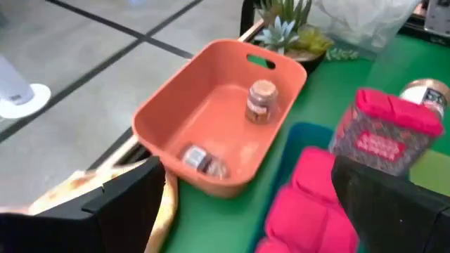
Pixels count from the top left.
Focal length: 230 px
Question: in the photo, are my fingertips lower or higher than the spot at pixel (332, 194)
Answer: higher

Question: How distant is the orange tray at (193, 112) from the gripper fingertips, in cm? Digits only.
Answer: 24.2

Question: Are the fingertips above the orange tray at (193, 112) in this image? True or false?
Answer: false

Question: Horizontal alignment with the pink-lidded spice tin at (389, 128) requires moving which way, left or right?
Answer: right

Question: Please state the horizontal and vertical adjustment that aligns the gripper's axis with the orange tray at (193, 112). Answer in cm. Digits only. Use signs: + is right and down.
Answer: -6.2, 3.8

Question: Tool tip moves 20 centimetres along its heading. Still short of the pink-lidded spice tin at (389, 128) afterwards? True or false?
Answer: false

